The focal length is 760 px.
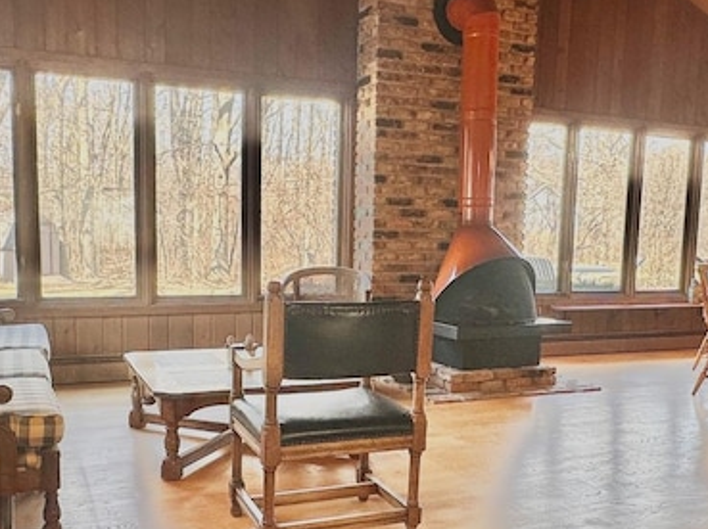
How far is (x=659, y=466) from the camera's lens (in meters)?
3.62

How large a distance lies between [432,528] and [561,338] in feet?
14.1

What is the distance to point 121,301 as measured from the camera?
208 inches

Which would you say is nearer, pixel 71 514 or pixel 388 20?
pixel 71 514

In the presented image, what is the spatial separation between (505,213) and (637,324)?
2064 mm

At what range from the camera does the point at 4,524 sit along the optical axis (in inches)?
104

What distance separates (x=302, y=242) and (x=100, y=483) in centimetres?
299

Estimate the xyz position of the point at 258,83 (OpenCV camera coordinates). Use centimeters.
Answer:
(-70, -130, 558)

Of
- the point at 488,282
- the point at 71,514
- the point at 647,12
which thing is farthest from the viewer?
the point at 647,12

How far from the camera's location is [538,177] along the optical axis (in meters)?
6.77

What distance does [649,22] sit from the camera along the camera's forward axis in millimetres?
7021

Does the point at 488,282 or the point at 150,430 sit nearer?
the point at 150,430

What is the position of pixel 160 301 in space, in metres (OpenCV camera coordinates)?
(-1.40, 0.27, 5.39)

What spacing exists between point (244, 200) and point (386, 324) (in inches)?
127

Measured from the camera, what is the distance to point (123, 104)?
17.3 ft

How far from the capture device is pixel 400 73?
216 inches

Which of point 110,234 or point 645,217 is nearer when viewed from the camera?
point 110,234

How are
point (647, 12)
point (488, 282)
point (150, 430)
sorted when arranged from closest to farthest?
1. point (150, 430)
2. point (488, 282)
3. point (647, 12)

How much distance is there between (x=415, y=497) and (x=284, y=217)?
134 inches

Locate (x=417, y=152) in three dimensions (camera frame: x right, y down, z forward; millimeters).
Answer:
(449, -799, 5548)

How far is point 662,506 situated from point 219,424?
2.08 meters

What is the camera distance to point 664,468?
3589mm

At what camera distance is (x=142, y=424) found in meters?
3.97
